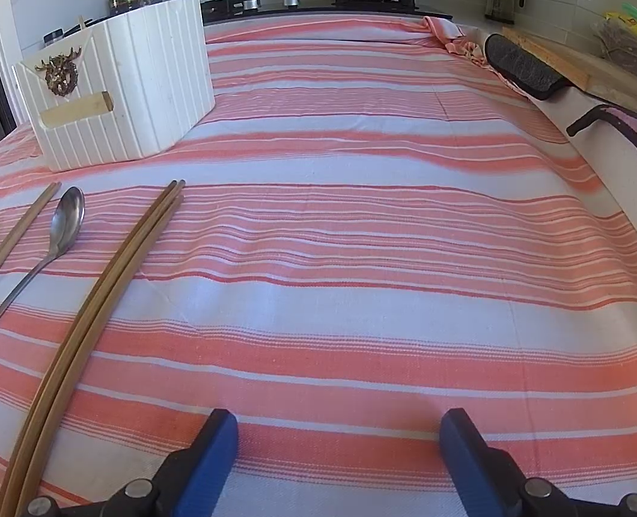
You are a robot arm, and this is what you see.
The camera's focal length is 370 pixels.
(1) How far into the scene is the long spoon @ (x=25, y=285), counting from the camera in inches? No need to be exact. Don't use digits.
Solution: Seven inches
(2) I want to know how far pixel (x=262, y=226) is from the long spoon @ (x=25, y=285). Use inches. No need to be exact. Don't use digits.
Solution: Six inches
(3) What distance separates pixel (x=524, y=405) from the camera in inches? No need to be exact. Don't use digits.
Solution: Four inches
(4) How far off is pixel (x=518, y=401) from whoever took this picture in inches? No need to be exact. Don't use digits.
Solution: Four inches
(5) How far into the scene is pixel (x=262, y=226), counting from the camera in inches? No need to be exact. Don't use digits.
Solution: Seven inches
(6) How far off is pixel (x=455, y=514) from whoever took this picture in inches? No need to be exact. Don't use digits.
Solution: Three inches
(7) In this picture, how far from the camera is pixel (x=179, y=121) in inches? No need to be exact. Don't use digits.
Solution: Eleven inches
